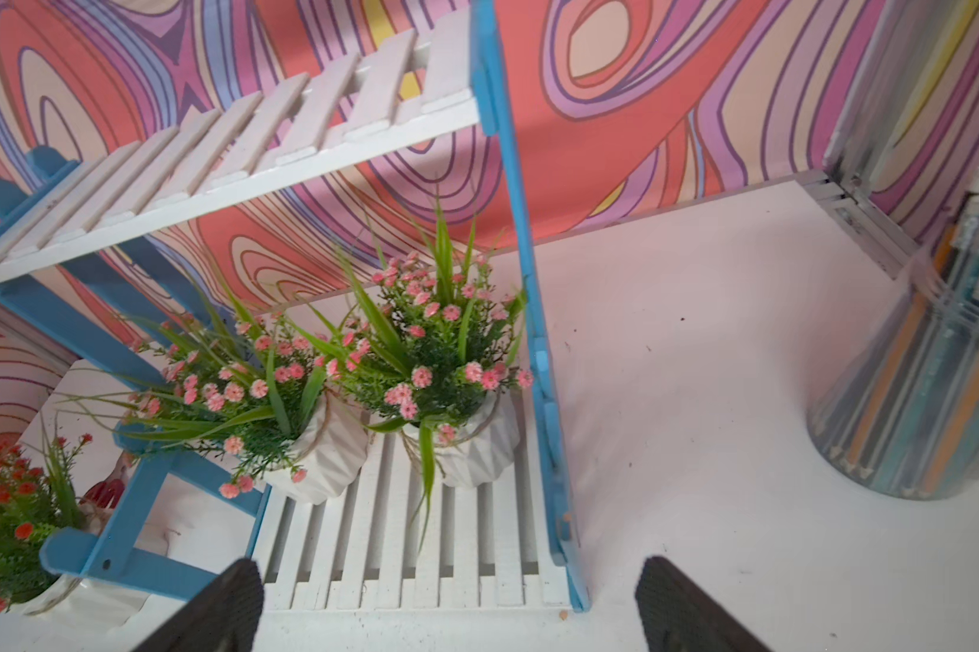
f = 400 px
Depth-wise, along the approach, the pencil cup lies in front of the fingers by 0.129 m.
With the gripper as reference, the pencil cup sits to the right.
